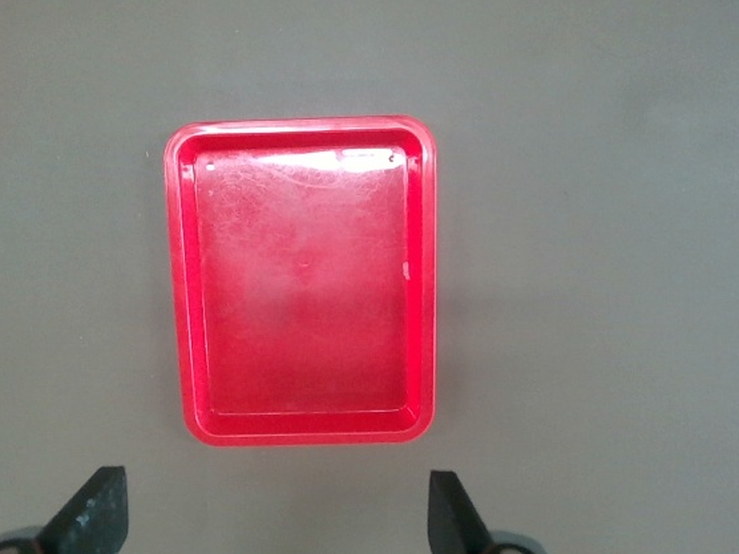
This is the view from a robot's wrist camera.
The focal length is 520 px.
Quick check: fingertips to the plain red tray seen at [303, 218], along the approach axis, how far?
0.387 m
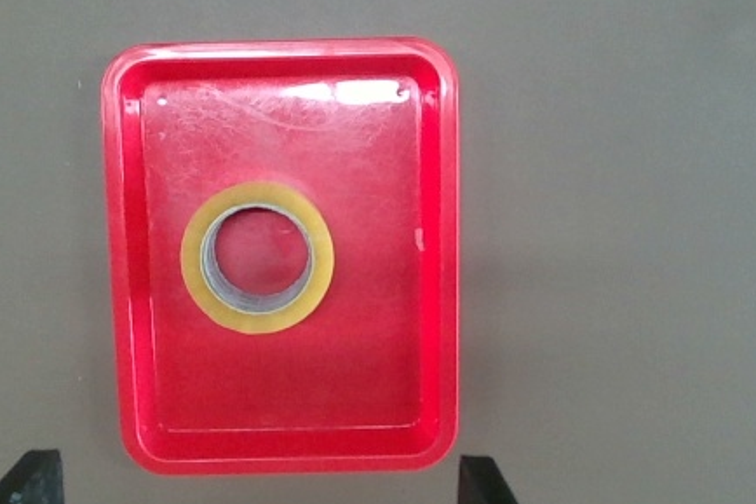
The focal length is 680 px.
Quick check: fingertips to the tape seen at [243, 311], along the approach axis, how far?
0.331 m
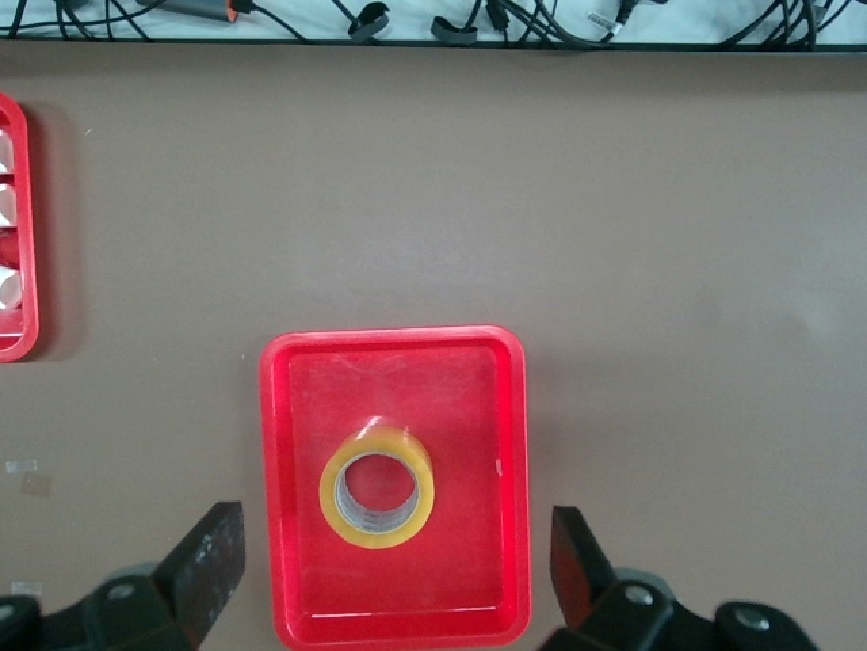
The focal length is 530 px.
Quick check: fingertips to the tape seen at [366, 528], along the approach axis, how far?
0.337 m
